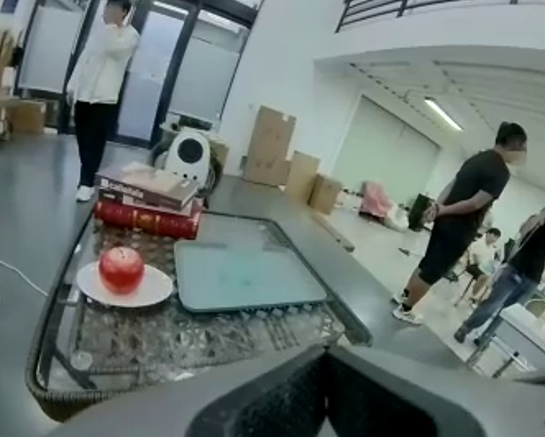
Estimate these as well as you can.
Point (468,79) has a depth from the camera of 7.9 feet.
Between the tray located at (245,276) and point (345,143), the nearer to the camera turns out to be the tray located at (245,276).
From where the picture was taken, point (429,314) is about 7.5 feet away.
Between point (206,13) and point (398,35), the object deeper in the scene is point (206,13).
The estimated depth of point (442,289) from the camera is 10.2 feet.
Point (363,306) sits 5.7 feet from the camera.
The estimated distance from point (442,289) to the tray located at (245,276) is 12.4 feet.
